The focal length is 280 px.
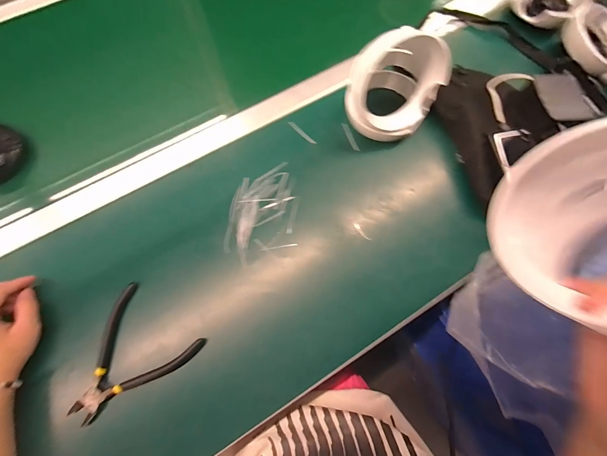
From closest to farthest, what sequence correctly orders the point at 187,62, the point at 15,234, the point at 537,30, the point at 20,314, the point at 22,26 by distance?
the point at 20,314, the point at 15,234, the point at 537,30, the point at 22,26, the point at 187,62

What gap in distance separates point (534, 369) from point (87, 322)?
524 millimetres

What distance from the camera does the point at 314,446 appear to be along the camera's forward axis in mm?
378

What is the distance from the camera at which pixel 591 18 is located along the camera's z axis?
0.474 metres

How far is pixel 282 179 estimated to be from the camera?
0.410 meters

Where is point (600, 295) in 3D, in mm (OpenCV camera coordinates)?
(188, 43, 179)

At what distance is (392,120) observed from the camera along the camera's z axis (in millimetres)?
408

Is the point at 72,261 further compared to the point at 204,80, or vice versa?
the point at 204,80

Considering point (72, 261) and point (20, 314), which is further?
point (72, 261)

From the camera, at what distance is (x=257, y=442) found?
0.388m

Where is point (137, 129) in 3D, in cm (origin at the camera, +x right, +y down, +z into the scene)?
(-54.3, -32.3, 92.2)

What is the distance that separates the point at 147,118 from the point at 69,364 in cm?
80.5

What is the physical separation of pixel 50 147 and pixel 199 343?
0.871 m

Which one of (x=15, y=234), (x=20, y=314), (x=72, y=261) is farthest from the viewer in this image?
(x=15, y=234)

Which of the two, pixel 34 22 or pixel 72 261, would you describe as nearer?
pixel 72 261

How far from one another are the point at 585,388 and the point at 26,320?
0.527 m

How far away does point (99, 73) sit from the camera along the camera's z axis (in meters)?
0.744

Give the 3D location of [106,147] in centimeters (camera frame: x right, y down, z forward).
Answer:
(-62.7, -25.7, 89.7)

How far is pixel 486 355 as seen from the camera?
1.049 feet

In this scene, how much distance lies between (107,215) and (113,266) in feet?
0.230

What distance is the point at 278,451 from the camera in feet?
1.266

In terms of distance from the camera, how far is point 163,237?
16.44 inches
